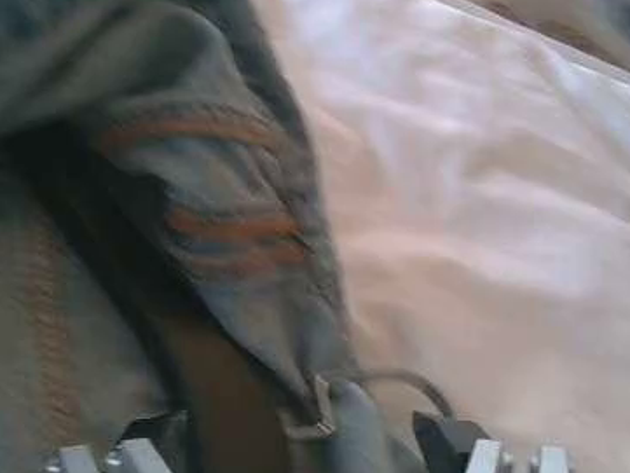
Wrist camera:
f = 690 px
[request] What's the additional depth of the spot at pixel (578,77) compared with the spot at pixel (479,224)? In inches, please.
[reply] 9.1 inches
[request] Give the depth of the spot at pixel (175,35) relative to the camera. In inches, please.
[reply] 10.4 inches
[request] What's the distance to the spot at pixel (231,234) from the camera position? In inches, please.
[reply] 10.3 inches
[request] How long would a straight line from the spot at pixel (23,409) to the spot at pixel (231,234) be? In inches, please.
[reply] 3.8 inches
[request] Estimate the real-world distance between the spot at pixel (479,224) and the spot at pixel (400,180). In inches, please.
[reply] 2.2 inches
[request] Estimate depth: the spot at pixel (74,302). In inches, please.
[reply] 10.2 inches
